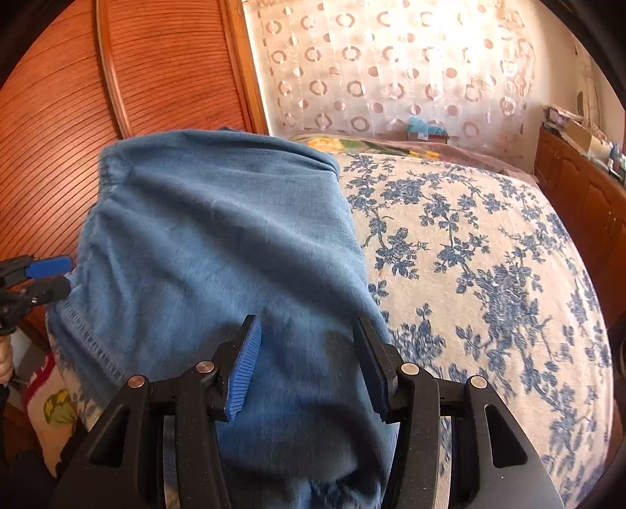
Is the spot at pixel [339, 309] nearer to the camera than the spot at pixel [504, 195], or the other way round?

spot at pixel [339, 309]

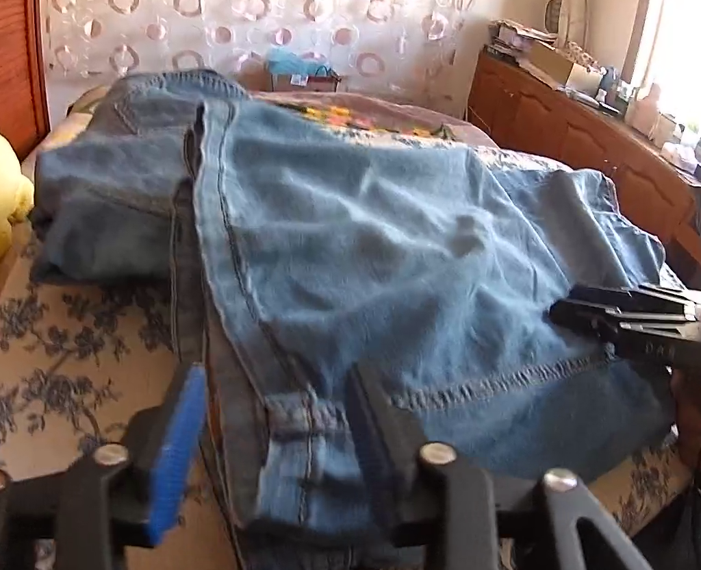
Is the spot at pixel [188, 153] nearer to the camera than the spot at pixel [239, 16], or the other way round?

spot at pixel [188, 153]

